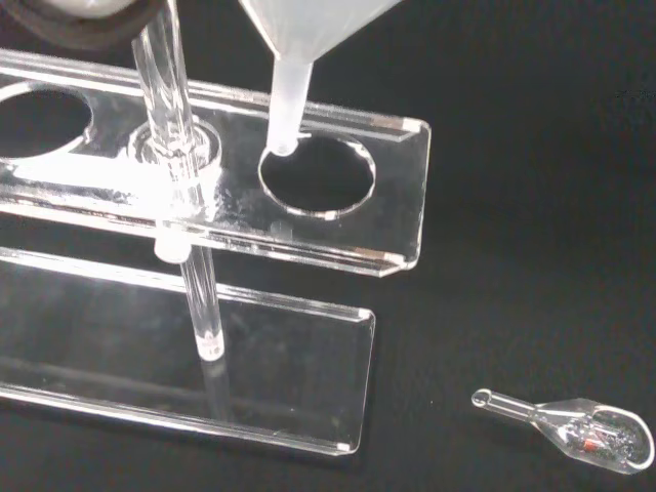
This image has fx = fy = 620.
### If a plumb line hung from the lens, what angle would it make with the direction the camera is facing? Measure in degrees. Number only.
36

